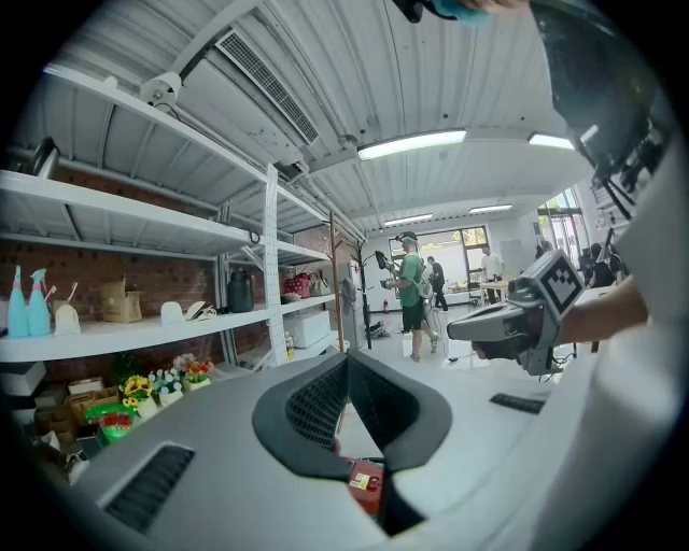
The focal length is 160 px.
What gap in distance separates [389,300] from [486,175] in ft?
14.155

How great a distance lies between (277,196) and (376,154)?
1.159m

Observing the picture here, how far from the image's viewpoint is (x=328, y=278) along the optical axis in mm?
2723

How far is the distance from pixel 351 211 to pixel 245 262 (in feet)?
9.808

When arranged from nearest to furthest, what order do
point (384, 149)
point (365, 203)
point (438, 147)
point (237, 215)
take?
point (237, 215) → point (384, 149) → point (438, 147) → point (365, 203)

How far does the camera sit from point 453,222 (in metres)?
4.899

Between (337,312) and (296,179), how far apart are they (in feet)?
5.495

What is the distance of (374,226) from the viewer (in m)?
4.988

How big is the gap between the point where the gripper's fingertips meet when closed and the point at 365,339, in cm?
307.5

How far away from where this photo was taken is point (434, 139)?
125.6cm

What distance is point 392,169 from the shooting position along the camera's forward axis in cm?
232.9

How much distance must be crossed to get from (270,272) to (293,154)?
1.376 meters

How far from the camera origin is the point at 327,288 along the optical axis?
5.470 ft

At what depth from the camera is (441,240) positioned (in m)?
5.128

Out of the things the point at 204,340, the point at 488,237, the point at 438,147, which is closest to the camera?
the point at 204,340

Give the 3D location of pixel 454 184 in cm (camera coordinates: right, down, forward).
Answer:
(218.6, -187.8, 276.1)

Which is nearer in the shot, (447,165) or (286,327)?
(286,327)

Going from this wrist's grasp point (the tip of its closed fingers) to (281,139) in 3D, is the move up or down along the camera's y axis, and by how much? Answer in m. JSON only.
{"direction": "up", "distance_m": 1.335}

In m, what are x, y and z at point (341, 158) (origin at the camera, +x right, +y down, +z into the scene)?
(-0.097, -1.488, 1.813)

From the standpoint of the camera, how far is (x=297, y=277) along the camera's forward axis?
4.889 feet

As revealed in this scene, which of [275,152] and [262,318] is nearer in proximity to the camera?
[262,318]

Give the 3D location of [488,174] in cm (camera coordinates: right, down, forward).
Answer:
(273.3, -197.5, 230.1)

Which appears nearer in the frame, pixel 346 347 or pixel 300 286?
pixel 300 286

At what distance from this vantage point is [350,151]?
1788mm

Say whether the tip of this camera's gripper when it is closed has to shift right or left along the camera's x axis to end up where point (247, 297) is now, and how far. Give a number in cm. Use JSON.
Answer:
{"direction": "left", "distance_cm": 53.8}

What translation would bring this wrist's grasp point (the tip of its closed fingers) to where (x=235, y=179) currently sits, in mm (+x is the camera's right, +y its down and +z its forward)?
(-733, -663, 707)

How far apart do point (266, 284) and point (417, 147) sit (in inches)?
75.92
